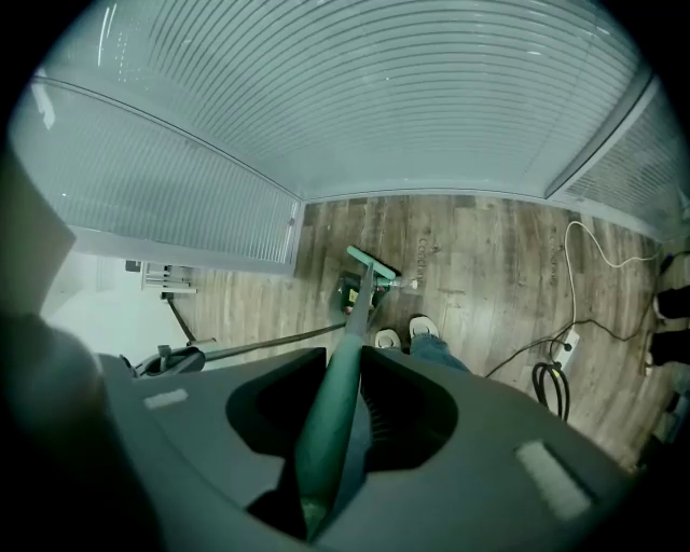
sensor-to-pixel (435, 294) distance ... 60.7 cm.
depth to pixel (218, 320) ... 139.0 cm.
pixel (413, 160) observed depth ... 50.3 cm.
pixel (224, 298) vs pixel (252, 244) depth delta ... 62.6 cm.
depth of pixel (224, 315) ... 132.5 cm.
